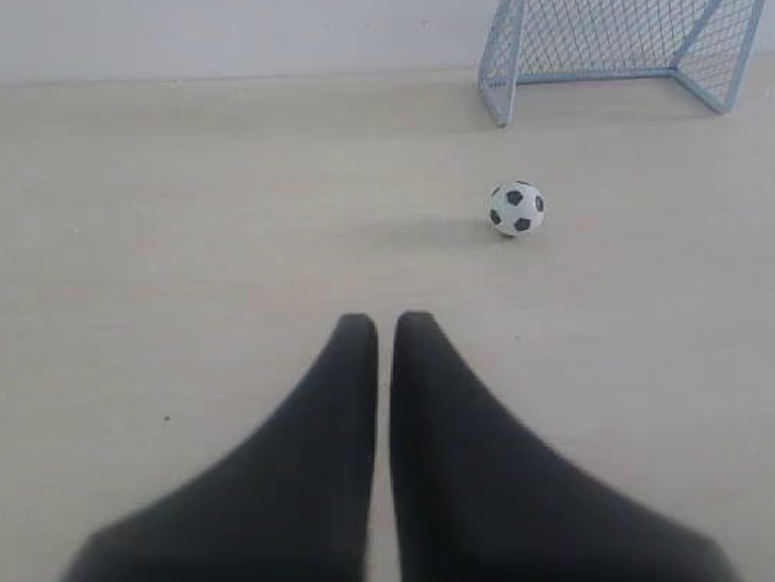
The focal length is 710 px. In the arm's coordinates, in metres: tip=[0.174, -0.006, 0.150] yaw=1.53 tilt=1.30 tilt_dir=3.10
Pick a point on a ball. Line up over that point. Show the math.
Ball: pixel (517, 206)
Going straight down, the gripper lands: below the picture
Gap right in the picture ~ 0.079 m
Gap up in the picture ~ 0.278 m
Picture right, in the arm's axes = (cos(yaw), sin(yaw)) = (cos(1.53), sin(1.53)) = (0.041, 0.999)
Picture up, in the arm's axes = (-sin(yaw), cos(yaw)) = (-0.999, 0.041)
Move = gap right * picture right + gap up * picture up = 0.079 * (0.041, 0.999) + 0.278 * (-0.999, 0.041) = (-0.274, 0.090) m
Goal = tip + move = (0.174, -0.006) + (-0.274, 0.090) = (-0.100, 0.084) m
Distance to move = sqrt((-0.274)**2 + 0.090**2) = 0.288 m
Lined up already (within 0.02 m)? 0.288 >= 0.02, so no
